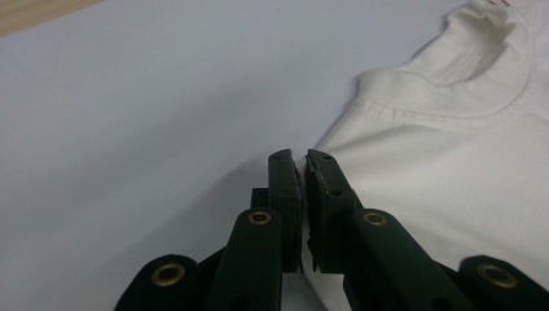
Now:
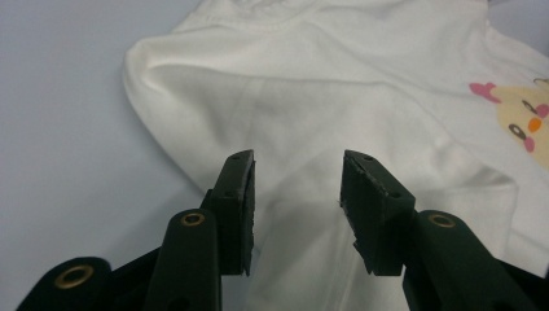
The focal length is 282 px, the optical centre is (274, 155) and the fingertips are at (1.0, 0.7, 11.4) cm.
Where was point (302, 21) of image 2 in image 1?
[526, 112]
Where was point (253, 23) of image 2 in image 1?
[463, 118]
